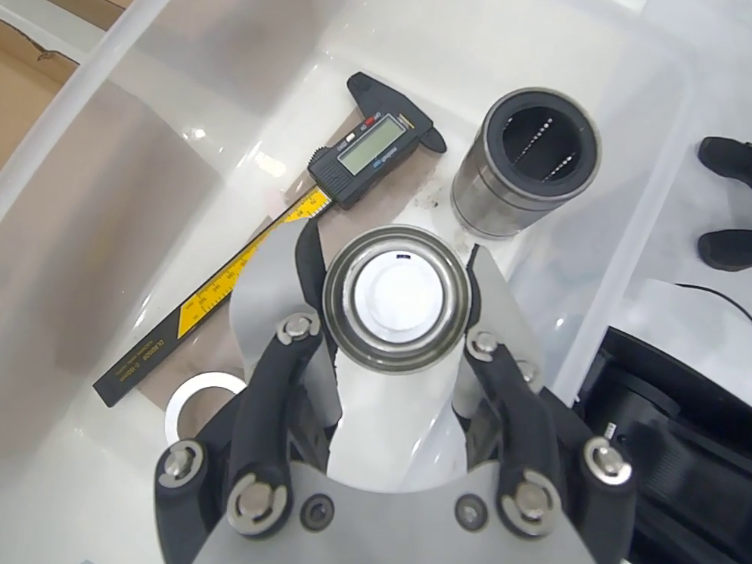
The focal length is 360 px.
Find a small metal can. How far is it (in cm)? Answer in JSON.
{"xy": [397, 288], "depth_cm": 10.8}
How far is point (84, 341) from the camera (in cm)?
17.5
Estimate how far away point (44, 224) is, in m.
0.127
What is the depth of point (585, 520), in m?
0.063
